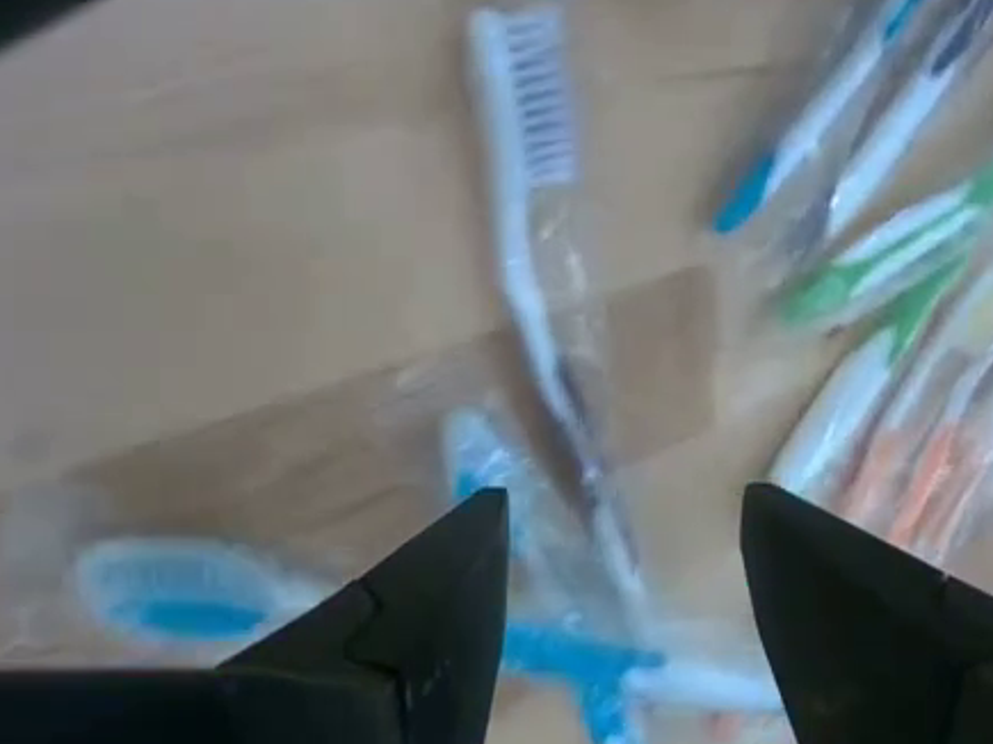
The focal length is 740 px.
[INFO] fingertip-to-blue-and-white brush at 544,364 displacement: 1.5 cm left / 0.4 cm up / 5.6 cm forward.
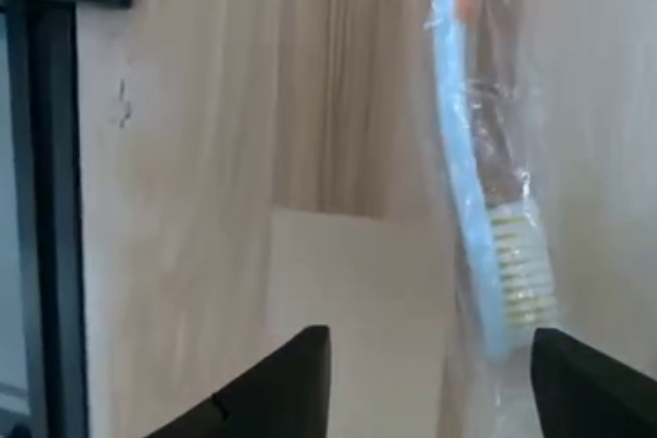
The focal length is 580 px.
[INFO] fingertip-to-wrapped toothbrush at 493,197 displacement: 1.3 cm right / 2.4 cm up / 1.9 cm forward.
